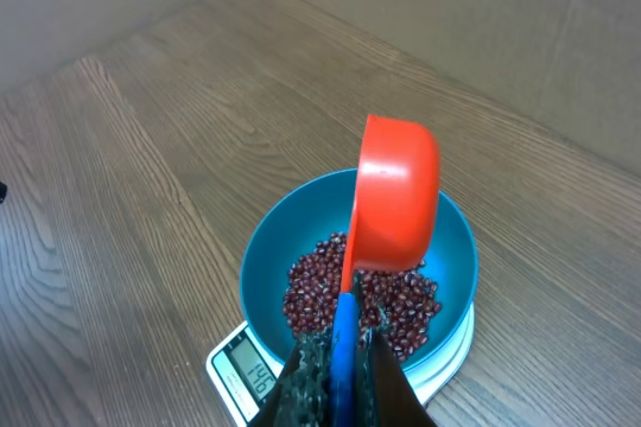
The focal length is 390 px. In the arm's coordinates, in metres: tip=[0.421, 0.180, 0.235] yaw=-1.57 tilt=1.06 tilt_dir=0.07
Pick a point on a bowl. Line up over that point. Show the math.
Bowl: pixel (309, 214)
Going straight down, the gripper lands at: (354, 353)
Offset right in the picture: about -0.062 m
Offset up in the picture: about 0.167 m
Picture right, in the arm's axes = (cos(yaw), sin(yaw)) = (cos(-1.57), sin(-1.57)) = (0.001, -1.000)
Picture up, in the arm's axes = (-sin(yaw), cos(yaw)) = (1.000, 0.001)
Move = offset right * picture right + offset up * picture up = -0.062 * (0.001, -1.000) + 0.167 * (1.000, 0.001) = (0.167, 0.062) m
Target = tip + move = (0.421, 0.180) + (0.167, 0.062) = (0.588, 0.242) m
Length of the move = sqrt(0.167^2 + 0.062^2) = 0.178 m
Already lined up (within 0.02 m)? 0.178 >= 0.02, so no
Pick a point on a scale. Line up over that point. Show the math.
Scale: pixel (243, 369)
Going straight down, the gripper lands at: (354, 353)
Offset right in the picture: about -0.124 m
Offset up in the picture: about 0.056 m (measured parallel to the ground, though from here the point appears below the landing spot)
Picture right, in the arm's axes = (cos(yaw), sin(yaw)) = (cos(-1.57), sin(-1.57)) = (0.001, -1.000)
Picture up, in the arm's axes = (-sin(yaw), cos(yaw)) = (1.000, 0.001)
Move = offset right * picture right + offset up * picture up = -0.124 * (0.001, -1.000) + 0.056 * (1.000, 0.001) = (0.056, 0.124) m
Target = tip + move = (0.421, 0.180) + (0.056, 0.124) = (0.477, 0.304) m
Length of the move = sqrt(0.056^2 + 0.124^2) = 0.136 m
Already lined up (within 0.02 m)? 0.136 >= 0.02, so no
